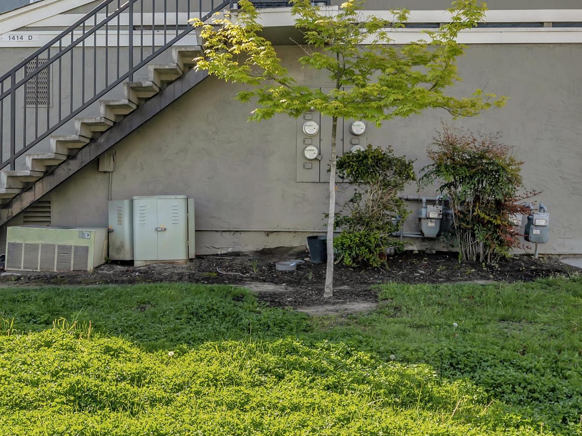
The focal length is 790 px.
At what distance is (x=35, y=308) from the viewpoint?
275 inches

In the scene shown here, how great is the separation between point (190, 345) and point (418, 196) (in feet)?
16.7

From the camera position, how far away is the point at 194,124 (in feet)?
33.7

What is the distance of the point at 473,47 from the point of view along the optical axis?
1031 centimetres

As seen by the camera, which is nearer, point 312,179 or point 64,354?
point 64,354

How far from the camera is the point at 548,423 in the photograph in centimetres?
456

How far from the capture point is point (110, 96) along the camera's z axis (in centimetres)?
952

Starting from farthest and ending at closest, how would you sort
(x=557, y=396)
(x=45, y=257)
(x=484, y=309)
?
1. (x=45, y=257)
2. (x=484, y=309)
3. (x=557, y=396)

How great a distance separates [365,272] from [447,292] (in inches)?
57.8

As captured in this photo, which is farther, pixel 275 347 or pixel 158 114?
pixel 158 114

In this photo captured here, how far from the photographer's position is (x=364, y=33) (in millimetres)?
8276

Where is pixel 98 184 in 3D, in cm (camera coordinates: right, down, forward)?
(-256, -45, 1029)

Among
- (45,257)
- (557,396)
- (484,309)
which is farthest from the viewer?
(45,257)

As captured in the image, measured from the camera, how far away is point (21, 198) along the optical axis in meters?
9.56

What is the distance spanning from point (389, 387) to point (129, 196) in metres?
6.04

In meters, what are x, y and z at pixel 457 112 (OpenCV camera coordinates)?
(1.80, -1.18, 8.68)

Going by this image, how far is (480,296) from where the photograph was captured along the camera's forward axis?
25.4ft

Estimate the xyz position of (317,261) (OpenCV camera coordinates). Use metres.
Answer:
(0.30, 0.49, 9.68)

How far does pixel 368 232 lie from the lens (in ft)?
30.9

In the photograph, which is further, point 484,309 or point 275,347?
point 484,309

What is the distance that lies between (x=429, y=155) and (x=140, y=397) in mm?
6354

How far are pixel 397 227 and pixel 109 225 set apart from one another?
3602 mm

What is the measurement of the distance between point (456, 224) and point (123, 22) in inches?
192
